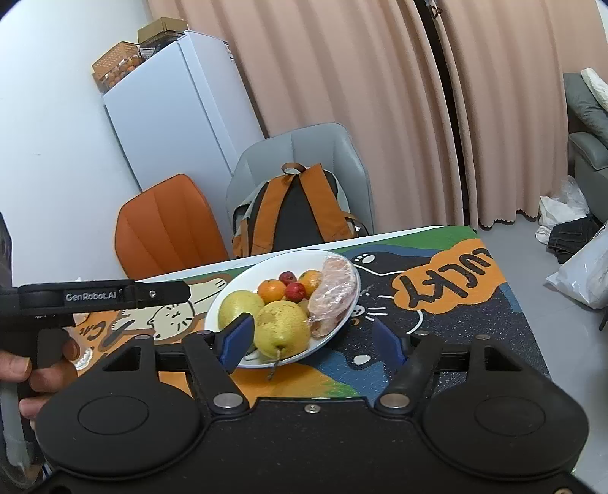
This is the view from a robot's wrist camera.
the point at 515,193 depth (from camera)	1370 mm
the point at 243,307 camera depth	316 mm
distance from the point at 201,361 to the point at 390,303	290 mm
camera-nearest of the point at 390,303 and the point at 411,141	the point at 390,303
